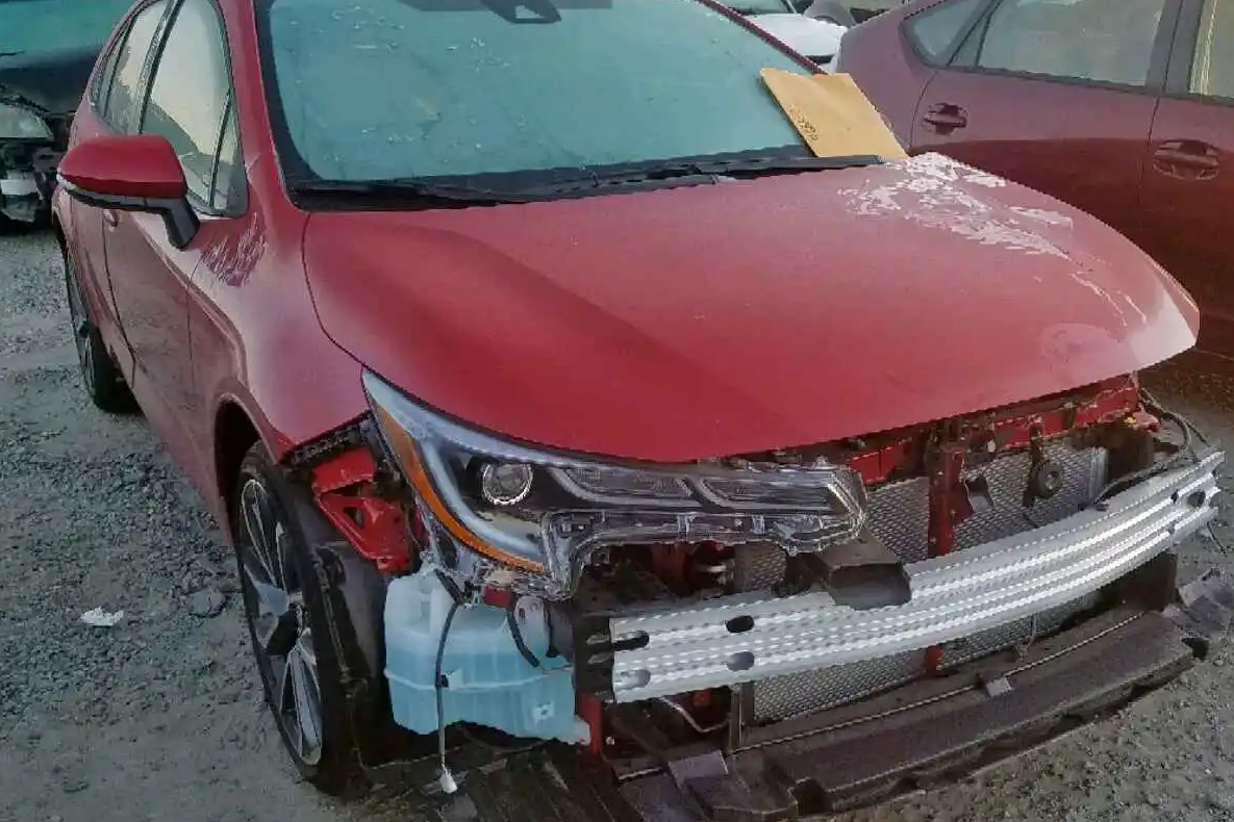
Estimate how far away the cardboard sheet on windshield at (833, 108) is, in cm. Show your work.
Edges: (761, 70), (907, 157)
Real span ~ 43.7 cm
Apparent span = sqrt((907 - 761)**2 + (157 - 70)**2) = 170 px
Focal length ~ 1350 px
Depth = focal length * real span / apparent span = 1350 * 43.7 / 170 = 347.0 cm
